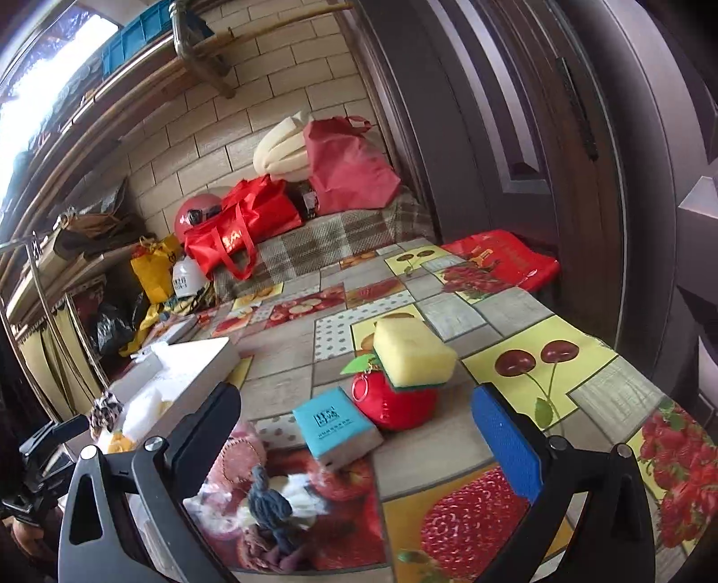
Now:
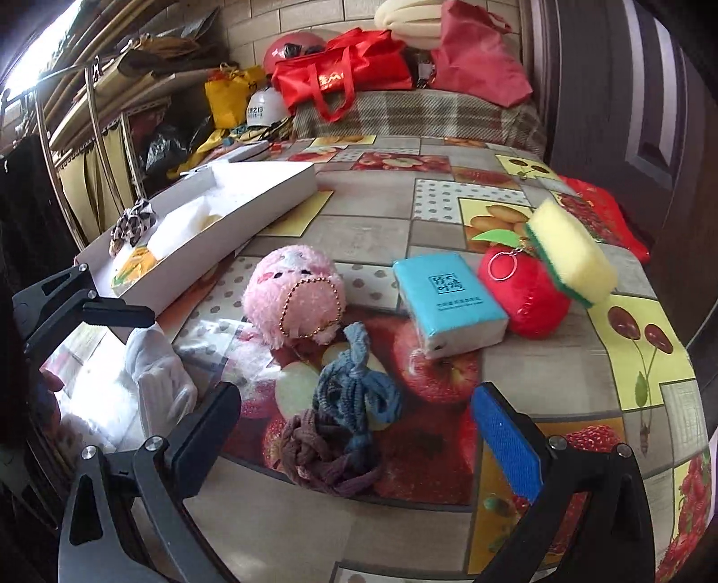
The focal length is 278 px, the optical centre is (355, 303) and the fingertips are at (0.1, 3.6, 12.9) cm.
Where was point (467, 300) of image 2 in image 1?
[340, 424]
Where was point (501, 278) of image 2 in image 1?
[360, 399]
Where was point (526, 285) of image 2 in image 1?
[379, 396]
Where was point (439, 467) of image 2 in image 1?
[356, 541]
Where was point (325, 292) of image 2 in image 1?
[245, 449]
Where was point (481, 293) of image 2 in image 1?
[352, 414]
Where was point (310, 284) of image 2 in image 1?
[234, 446]
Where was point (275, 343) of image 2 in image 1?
[227, 488]
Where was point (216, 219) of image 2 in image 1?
[168, 405]
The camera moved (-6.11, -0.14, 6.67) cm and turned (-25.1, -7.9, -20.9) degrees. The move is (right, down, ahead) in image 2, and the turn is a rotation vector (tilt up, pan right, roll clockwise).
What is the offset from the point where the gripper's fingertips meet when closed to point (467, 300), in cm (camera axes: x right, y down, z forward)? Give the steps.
Same point in image 1: (340, 424)
Lens distortion: too large to triangulate
Estimated depth ≈ 14.6 cm
Right of the camera ≈ 6.3 cm
Down from the camera ≈ -0.2 cm
Offset = (right, down, depth) - fingertips = (6.3, -0.2, 14.6) - (0.1, 3.6, 12.9) = (6.2, -3.8, 1.7) cm
Between the fingers? no
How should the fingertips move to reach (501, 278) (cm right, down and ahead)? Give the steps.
Same point in image 1: (360, 399)
Lens distortion: too large to triangulate
Estimated depth ≈ 14.5 cm
Right of the camera ≈ 8.4 cm
Down from the camera ≈ -1.5 cm
Offset = (right, down, depth) - fingertips = (8.4, -1.5, 14.5) - (0.1, 3.6, 12.9) = (8.3, -5.1, 1.6) cm
Between the fingers? no
